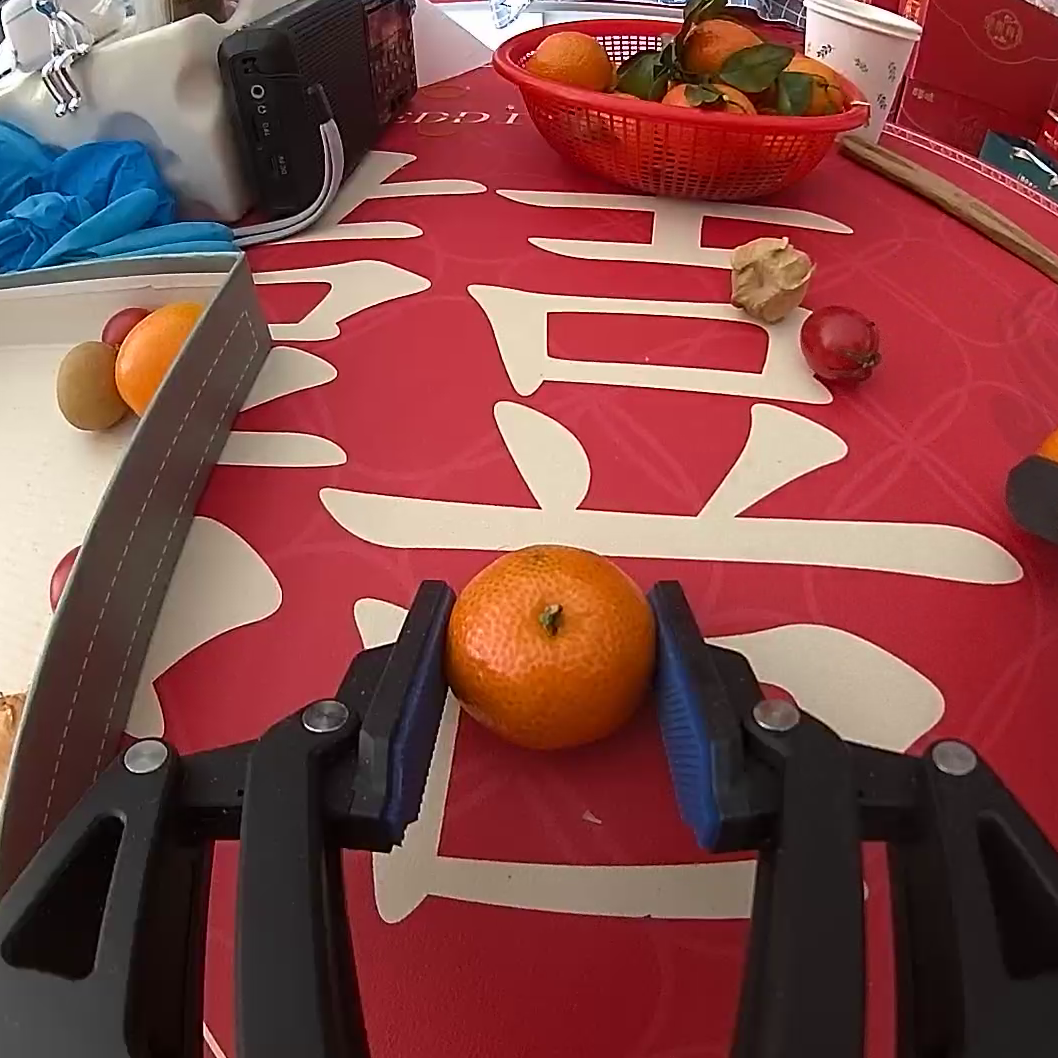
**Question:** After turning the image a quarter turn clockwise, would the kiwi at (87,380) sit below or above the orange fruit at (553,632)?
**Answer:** Above.

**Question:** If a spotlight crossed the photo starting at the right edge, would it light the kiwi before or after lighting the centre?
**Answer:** After.

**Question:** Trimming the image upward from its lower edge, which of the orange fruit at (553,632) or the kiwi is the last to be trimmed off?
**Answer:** The kiwi.

